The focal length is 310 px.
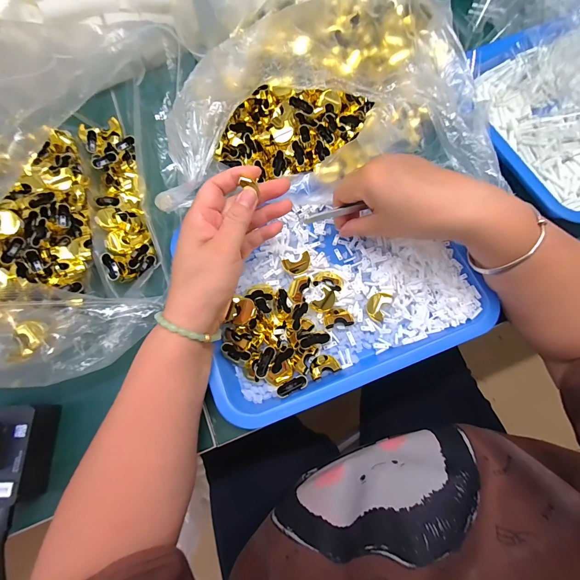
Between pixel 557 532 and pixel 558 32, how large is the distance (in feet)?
1.76

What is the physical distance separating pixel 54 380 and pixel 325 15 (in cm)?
46.2

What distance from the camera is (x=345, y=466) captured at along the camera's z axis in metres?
0.30

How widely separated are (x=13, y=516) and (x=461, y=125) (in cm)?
52.9

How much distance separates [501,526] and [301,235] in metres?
0.30

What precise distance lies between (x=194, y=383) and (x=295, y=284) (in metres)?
0.13

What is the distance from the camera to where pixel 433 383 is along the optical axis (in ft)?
1.90

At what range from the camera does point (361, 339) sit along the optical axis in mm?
314

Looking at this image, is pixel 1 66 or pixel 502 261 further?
pixel 1 66

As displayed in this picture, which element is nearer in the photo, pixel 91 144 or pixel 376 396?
pixel 91 144

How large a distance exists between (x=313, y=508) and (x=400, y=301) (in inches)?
8.11

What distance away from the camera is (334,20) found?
14.01 inches

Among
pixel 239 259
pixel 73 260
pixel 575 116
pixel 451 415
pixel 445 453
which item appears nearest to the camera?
pixel 239 259

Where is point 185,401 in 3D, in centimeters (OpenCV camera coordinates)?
(-8.3, 8.9, 24.8)

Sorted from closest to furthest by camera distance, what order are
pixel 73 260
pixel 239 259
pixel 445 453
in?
pixel 239 259 < pixel 445 453 < pixel 73 260

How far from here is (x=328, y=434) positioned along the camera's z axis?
607 mm

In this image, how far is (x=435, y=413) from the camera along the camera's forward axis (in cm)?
56.8

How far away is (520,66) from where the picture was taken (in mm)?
402

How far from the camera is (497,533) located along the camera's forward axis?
0.22 metres

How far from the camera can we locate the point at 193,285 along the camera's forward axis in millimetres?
238

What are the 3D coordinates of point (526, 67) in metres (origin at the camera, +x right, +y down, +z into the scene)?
(0.306, -0.288, 0.401)

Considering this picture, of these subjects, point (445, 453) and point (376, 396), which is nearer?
point (445, 453)

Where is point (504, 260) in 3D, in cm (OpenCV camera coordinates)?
(17.4, -2.4, 25.2)
